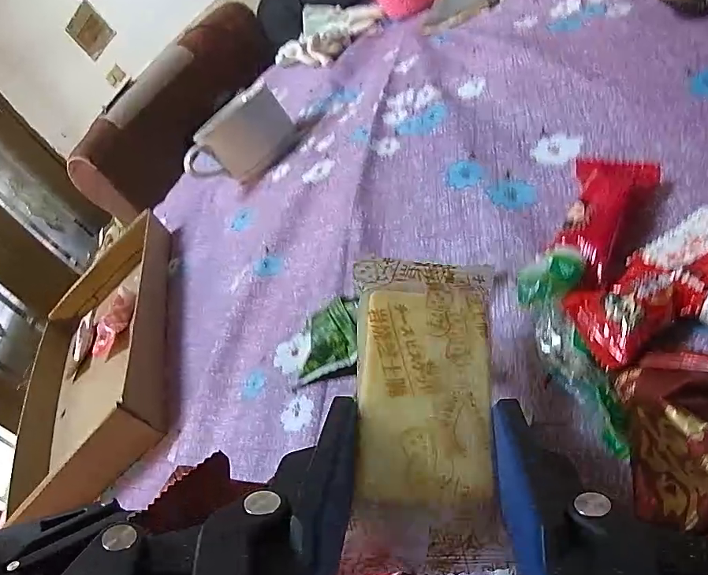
Q1. How much is the distance from the cardboard box at (x=97, y=371) to the flat yellow biscuit pack at (x=423, y=395)? Tell me briefly.
A1. It's about 15.3 inches.

Q2. For this photo, is the cardboard box at (x=97, y=371) or the flat yellow biscuit pack at (x=423, y=395) closer to the camera? Tell me briefly.
A2. The flat yellow biscuit pack, it seems.

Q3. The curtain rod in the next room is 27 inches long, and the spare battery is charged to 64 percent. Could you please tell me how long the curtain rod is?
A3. 27 inches

Q4. What depth would a depth sensor at the camera report for the spot at pixel (x=678, y=430)? Tell me briefly.
A4. It's 3.5 inches away.

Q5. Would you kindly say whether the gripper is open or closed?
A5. Partly closed, gripping something

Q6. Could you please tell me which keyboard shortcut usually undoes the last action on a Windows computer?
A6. Ctrl + Z

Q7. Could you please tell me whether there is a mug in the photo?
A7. Yes, there is a mug.

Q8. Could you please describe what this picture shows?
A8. A gripper is at a wrapped, pale yellow snack above a purple floral cloth, with a cardboard box, a mug and some colourful wrapped sweets around it.

